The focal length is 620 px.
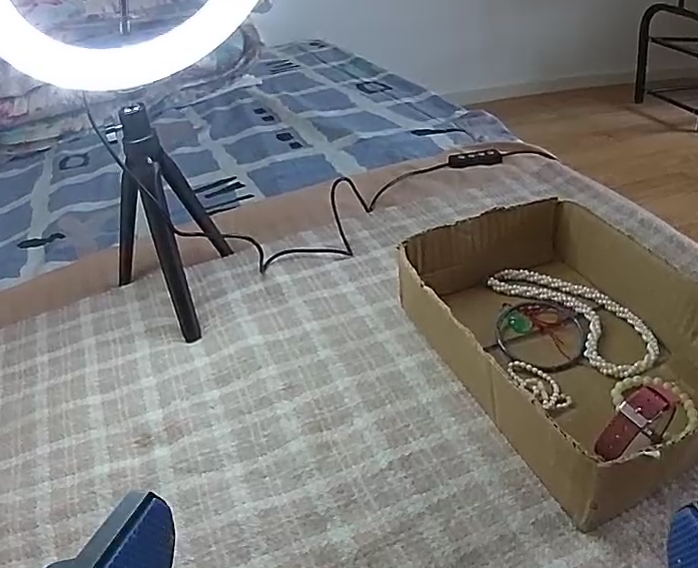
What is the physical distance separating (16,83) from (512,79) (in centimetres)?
158.2

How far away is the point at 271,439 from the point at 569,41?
2.05 m

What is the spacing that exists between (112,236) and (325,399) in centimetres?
42.6

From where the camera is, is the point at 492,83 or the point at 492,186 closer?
the point at 492,186

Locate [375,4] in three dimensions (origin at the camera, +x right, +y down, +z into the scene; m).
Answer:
(0.062, -0.842, 1.728)

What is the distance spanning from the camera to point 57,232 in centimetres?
75.7

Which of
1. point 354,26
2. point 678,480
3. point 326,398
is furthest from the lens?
point 354,26

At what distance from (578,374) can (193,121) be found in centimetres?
89.6

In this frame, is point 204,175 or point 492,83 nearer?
point 204,175

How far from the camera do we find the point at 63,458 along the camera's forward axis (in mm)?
409

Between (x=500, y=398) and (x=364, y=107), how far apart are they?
80.6cm

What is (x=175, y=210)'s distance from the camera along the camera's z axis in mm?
782

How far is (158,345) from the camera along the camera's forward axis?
1.681 feet

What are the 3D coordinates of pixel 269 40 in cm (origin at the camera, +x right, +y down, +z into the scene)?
(-23.7, -69.8, 167.2)

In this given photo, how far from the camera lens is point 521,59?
198.2cm

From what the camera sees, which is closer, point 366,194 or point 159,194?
point 159,194

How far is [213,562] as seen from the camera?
1.077ft

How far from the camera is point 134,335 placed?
0.53 metres

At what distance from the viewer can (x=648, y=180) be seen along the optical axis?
1429mm

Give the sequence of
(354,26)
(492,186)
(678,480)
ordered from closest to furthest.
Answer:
1. (678,480)
2. (492,186)
3. (354,26)

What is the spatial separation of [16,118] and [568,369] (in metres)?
1.10

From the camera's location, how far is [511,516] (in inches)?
13.12

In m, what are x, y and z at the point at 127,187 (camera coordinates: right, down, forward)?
(-0.201, -0.088, 0.532)
